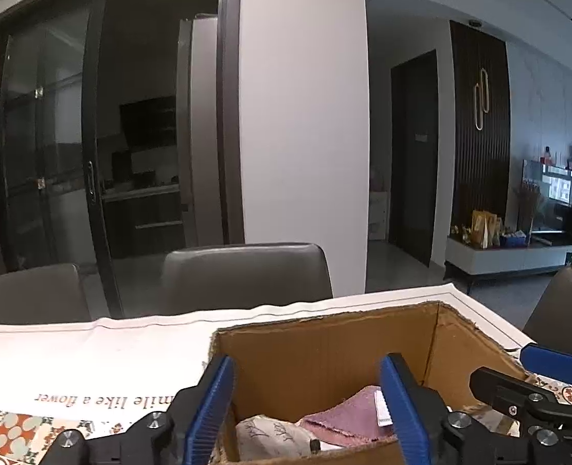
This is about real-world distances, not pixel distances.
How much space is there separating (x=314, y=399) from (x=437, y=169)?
2.78 metres

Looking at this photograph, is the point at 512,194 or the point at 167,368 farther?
the point at 512,194

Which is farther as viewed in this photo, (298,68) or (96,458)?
(298,68)

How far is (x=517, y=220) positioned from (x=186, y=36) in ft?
9.93

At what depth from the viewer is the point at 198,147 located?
1493 millimetres

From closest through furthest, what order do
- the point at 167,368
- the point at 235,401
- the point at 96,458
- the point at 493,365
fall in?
the point at 96,458, the point at 493,365, the point at 235,401, the point at 167,368

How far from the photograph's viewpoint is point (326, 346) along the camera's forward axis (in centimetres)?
28.7

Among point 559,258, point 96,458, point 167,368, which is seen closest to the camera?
point 96,458

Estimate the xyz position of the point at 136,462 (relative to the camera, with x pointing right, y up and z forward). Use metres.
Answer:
(-0.039, -0.055, 0.057)

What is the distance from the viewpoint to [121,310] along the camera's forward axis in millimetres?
1536

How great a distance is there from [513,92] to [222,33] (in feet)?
8.54

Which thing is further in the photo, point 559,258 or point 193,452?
point 559,258

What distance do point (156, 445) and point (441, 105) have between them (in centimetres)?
297.3

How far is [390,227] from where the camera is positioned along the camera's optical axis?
3652 mm

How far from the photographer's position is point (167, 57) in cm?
279.0

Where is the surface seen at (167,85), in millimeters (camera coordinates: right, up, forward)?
(-1238, 1563, 2901)

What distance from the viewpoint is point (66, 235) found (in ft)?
4.67

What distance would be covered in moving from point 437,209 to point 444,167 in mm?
406

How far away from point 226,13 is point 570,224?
3.83 metres

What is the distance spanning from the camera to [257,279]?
666 millimetres

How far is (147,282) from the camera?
2632 millimetres

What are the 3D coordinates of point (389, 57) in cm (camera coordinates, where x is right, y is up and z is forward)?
(114.7, 209.1, 316.0)

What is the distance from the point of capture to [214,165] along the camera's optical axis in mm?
1456
